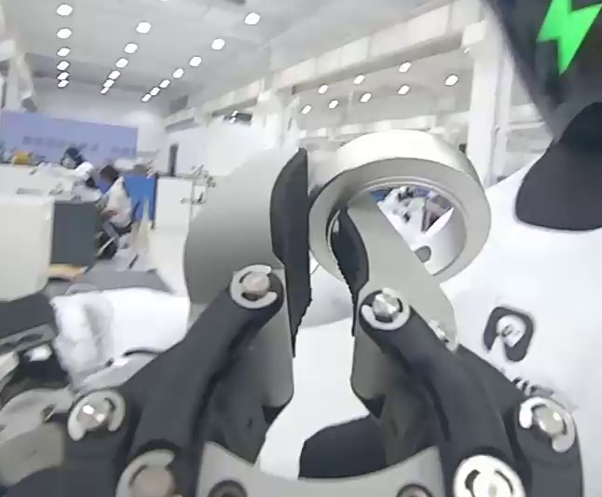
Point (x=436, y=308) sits 9.4 cm from the camera.
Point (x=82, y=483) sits 6.9 cm from the camera.
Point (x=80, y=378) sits 46.7 cm from the camera.
